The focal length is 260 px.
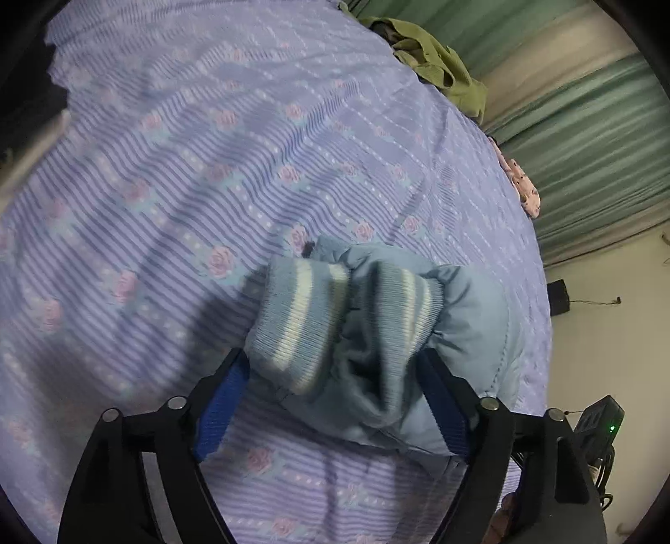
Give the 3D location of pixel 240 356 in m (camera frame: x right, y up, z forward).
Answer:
(-0.039, -0.031, 0.103)

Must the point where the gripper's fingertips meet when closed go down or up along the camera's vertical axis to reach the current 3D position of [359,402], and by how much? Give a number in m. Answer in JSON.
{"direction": "down", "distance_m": 0.020}

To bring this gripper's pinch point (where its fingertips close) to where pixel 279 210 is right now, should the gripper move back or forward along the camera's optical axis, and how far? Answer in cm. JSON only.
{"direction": "forward", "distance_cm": 5.8}

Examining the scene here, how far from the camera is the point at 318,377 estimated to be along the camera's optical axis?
0.115 meters

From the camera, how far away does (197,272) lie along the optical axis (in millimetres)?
146

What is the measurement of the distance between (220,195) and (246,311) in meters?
0.084

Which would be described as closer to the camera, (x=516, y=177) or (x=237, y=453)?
(x=237, y=453)

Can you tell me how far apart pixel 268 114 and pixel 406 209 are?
6.92 inches

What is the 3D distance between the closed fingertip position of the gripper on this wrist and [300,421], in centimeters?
6.6

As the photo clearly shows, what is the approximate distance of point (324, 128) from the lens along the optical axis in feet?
0.766

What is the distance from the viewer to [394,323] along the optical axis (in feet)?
0.361

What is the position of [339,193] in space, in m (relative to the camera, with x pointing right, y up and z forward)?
(0.007, 0.083, 0.224)

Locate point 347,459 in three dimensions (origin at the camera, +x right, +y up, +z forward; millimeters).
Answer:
(12, -132, 162)

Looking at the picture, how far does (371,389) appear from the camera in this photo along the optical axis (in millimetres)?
114

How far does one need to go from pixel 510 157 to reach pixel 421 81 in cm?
140.4

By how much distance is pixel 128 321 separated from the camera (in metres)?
0.116

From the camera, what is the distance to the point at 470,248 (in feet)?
1.106

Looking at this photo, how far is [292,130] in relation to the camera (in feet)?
0.686

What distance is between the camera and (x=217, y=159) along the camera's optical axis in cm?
16.8

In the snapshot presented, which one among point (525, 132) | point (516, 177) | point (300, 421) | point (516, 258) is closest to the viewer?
point (300, 421)

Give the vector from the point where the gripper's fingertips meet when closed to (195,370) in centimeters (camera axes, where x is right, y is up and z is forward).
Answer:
(-8.0, -1.6, 0.1)

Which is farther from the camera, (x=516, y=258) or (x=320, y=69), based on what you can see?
(x=516, y=258)

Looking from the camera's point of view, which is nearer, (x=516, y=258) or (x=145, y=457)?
(x=145, y=457)

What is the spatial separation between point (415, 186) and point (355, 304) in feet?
0.744

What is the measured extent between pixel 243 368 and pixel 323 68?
0.378 m

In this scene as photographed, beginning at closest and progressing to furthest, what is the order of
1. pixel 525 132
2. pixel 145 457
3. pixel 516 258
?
1. pixel 145 457
2. pixel 516 258
3. pixel 525 132

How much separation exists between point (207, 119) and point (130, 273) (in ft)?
0.470
